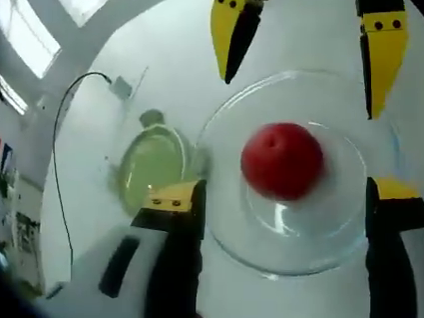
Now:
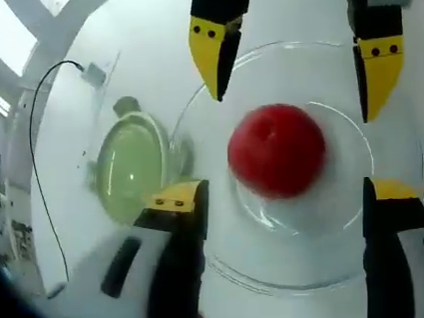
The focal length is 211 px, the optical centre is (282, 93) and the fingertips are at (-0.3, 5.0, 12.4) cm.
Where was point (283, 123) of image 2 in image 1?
[286, 137]
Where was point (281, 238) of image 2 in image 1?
[283, 237]
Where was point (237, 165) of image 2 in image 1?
[248, 171]
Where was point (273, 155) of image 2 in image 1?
[276, 162]
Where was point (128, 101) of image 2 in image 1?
[153, 114]
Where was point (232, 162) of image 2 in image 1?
[243, 169]
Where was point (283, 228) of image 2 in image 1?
[285, 228]
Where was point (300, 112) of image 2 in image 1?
[302, 128]
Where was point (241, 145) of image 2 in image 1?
[251, 152]
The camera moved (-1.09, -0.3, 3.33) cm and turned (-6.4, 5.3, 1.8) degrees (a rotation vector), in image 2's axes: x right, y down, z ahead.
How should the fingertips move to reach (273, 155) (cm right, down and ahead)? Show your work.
In image 1: (276, 162)
Lens distortion: small
Corrected for the turn = (276, 162) rotated by (6.4, -5.3, -1.8) degrees = (259, 138)
Parallax in y = 138 - 155 = -17 px
Pixels from centre = 138 - 93 = 45 px
Depth = (focal length * move down - pixels from centre * move ahead) / parallax = (211 * (-0.3) - 45 * 3.33) / (-17) = (-63.3 - 149.85) / (-17) = -213.15 / (-17) = 12.5 cm
Right of the camera = (x - centre x) * depth / focal length = (273 - 282) * 12.5 / 211 = -0.5 cm
Down from the camera = (y - centre y) * depth / focal length = (155 - 93) * 12.5 / 211 = 3.7 cm
Offset = (right, down, depth) - fingertips = (-0.5, 3.7, 12.5) - (-0.3, 5.0, 12.4) = (-0.2, -1.3, 0.1) cm
Is that point where the fingertips would close? maybe
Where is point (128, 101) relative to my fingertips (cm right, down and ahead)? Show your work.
In image 1: (153, 114)
Lens distortion: too large to triangulate
Depth by eye ~ 24.3 cm
Right of the camera ~ -22.0 cm
Down from the camera ~ 1.2 cm
Offset = (right, down, depth) - fingertips = (-22.0, 1.2, 24.3) - (-0.3, 5.0, 12.4) = (-21.7, -3.8, 11.9) cm
Is that point where the fingertips would close? no
